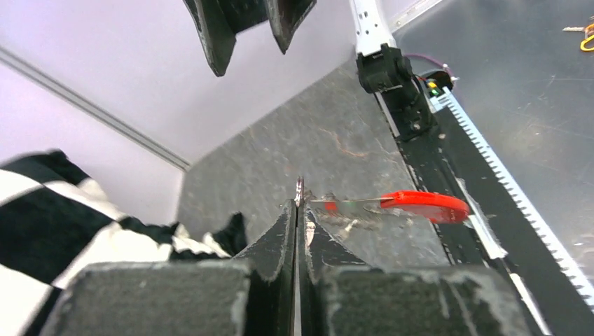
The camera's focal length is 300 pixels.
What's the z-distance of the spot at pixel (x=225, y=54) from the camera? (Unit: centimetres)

About 23.2 centimetres.

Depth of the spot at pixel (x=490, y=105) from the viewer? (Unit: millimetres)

Approximately 521 millimetres.

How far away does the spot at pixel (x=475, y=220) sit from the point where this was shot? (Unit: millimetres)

I'd estimate 442 millimetres.

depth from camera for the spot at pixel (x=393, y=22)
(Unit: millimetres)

It's roughly 796 millimetres from the lens.

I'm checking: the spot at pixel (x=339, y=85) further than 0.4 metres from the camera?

yes

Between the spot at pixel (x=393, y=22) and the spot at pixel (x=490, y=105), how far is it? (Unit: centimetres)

It's about 40.0 centimetres.

